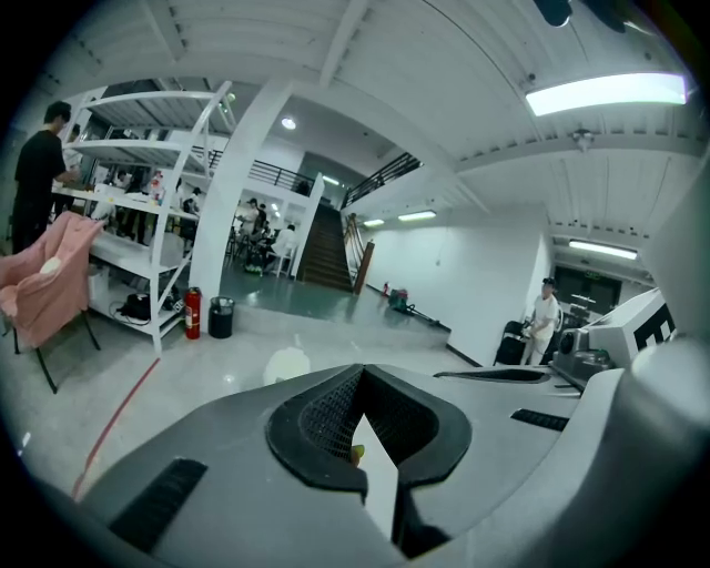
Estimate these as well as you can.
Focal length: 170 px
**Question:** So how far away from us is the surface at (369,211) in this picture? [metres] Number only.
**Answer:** 5.24

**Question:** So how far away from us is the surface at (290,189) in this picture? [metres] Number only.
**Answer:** 6.16

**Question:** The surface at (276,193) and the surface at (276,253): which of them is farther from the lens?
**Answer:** surface at (276,193)

